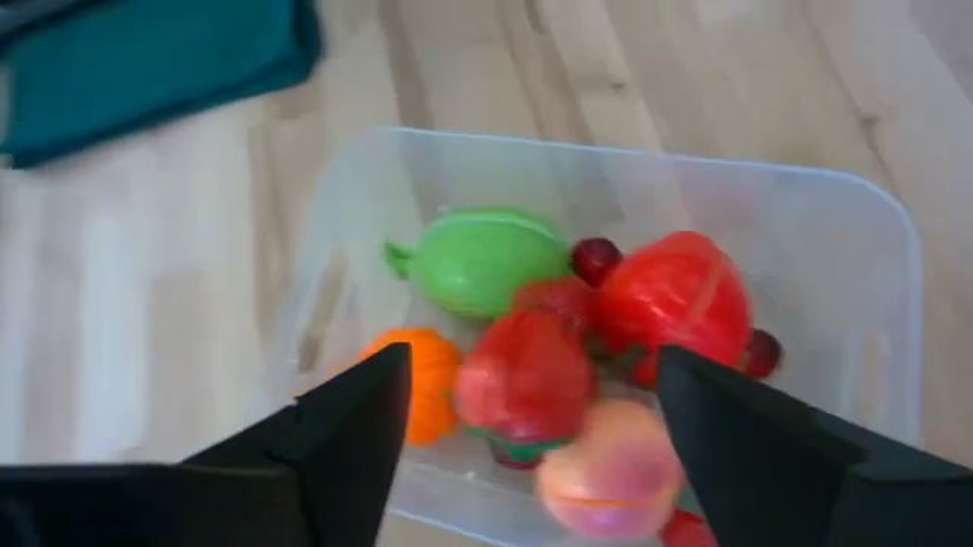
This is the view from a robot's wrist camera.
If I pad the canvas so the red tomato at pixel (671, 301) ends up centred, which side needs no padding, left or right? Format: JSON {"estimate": "left"}
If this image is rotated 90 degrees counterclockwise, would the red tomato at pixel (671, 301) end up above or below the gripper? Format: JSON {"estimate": "above"}
